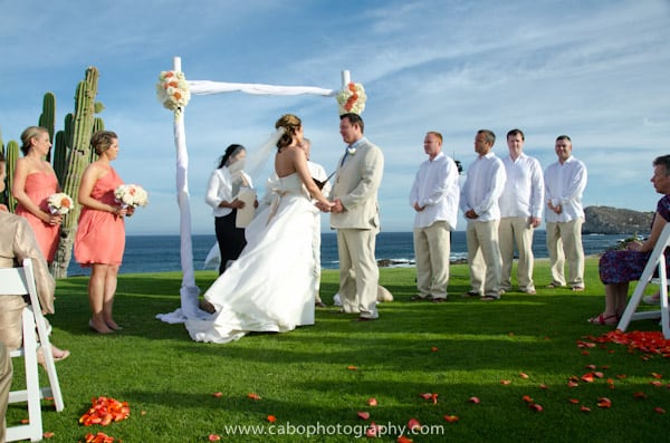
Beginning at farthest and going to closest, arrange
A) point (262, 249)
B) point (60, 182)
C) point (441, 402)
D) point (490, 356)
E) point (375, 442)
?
point (60, 182) > point (262, 249) > point (490, 356) > point (441, 402) > point (375, 442)

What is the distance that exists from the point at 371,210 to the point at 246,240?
1812 millimetres

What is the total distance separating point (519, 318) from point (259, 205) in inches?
141

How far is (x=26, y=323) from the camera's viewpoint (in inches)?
129

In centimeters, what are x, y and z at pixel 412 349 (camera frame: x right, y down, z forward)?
(68, 112, 472)

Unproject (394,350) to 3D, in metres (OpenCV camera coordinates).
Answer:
(0.52, 1.13, 4.70)

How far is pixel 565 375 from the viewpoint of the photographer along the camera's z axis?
12.6ft

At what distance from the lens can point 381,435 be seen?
9.53 feet

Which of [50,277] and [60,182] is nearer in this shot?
[50,277]

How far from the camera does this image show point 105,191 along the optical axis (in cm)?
588

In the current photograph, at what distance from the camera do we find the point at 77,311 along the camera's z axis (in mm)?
7270

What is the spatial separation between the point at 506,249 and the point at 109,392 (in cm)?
645

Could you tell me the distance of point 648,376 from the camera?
3.80m

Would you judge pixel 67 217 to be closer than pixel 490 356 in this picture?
No

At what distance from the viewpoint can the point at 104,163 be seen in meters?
5.93

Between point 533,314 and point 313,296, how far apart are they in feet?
8.48

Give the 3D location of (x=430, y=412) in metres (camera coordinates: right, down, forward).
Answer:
(0.57, 1.14, 3.21)

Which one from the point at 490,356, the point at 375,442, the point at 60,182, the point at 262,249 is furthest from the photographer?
the point at 60,182

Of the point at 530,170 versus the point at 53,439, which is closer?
the point at 53,439

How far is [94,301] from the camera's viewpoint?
19.1 ft

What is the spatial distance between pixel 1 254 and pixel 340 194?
3.77 meters

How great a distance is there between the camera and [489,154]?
8.00 metres

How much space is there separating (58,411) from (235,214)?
161 inches
